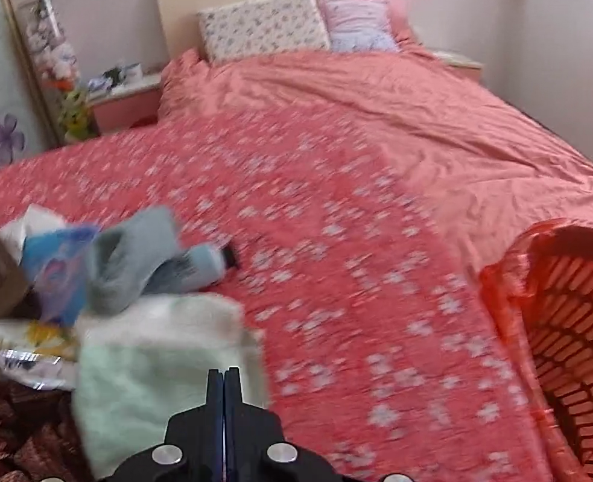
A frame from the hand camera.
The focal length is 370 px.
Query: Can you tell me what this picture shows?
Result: It shows a bedroom with a pink-covered bed behind a red floral surface holding cloths and packets, with a red basket to the right and a black gripper at the bottom.
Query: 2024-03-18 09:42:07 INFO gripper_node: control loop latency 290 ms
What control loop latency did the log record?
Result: The log recorded a control loop latency of 290 ms.
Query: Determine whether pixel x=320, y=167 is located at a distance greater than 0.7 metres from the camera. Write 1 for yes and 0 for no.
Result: 0
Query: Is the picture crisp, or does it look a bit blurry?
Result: It looks a bit soft and blurry, especially around the items in the foreground.
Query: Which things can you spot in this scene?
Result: A bed, pillows, a red floral cloth, a pale green cloth, a grey cloth, packets, a light blue bottle or tube, a red basket and a black gripper.
